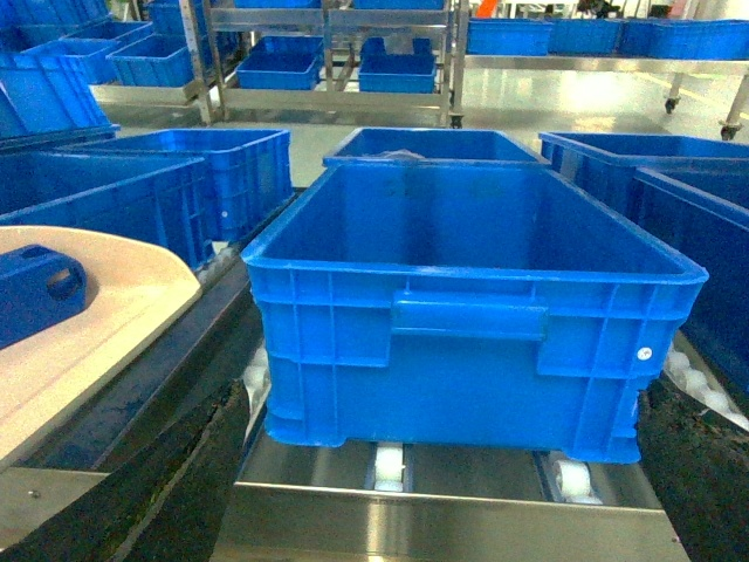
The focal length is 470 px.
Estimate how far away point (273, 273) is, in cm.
32.0
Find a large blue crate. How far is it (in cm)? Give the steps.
Pixel: (423, 293)
Edges: (254, 296), (683, 320)
Size in pixels = sqrt((683 - 254)**2 + (320 - 296)**2) = 430 px
Actual size ~ 29.9 cm
Depth = focal length * actual size / size in pixels = 470 * 29.9 / 430 = 32.7 cm
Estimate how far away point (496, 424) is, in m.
0.373
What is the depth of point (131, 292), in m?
0.348
